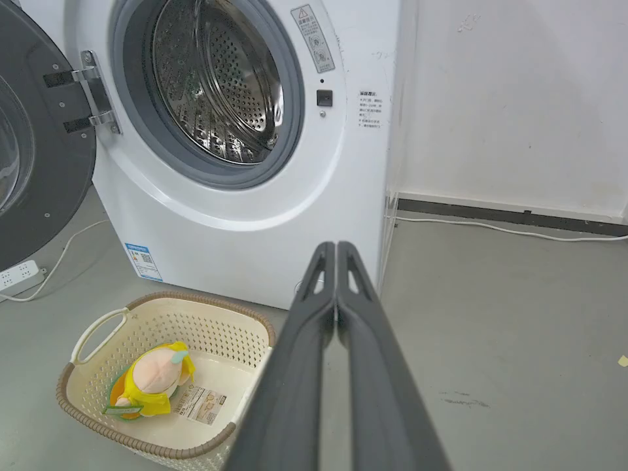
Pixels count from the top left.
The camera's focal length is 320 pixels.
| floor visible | 1 |
